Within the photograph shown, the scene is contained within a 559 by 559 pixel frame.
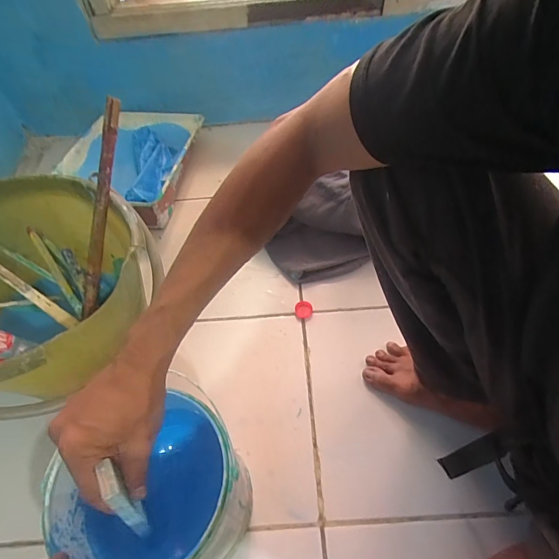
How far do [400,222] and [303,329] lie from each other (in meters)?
0.353

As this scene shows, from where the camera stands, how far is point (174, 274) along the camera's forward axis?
1.140 ft

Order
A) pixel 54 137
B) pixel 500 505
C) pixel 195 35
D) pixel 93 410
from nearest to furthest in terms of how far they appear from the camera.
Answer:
pixel 93 410 → pixel 500 505 → pixel 195 35 → pixel 54 137

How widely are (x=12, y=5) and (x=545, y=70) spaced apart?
3.147 feet

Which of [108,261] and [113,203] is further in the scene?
[108,261]

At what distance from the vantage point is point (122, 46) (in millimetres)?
878

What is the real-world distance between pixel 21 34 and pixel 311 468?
3.265ft

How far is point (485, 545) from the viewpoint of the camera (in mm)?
471

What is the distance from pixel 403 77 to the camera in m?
0.269

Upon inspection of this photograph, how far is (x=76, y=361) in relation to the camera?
1.496ft

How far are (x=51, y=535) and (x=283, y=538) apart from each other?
26.7 centimetres

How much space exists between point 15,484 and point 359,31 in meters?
1.068

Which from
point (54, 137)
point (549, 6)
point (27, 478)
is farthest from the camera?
point (54, 137)

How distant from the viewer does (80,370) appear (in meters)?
0.483

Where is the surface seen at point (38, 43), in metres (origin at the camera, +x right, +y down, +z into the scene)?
(-0.512, -0.501, 0.830)

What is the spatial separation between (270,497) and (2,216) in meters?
0.556

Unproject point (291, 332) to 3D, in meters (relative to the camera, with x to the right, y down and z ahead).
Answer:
(0.020, 0.088, 0.654)

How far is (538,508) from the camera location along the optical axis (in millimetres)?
322

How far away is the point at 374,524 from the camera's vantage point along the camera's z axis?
49.2cm

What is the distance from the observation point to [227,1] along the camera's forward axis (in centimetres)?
81.6

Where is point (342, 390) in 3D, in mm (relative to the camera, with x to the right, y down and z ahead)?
(96, 169, 593)

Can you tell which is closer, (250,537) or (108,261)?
(250,537)

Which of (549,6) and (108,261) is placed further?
(108,261)
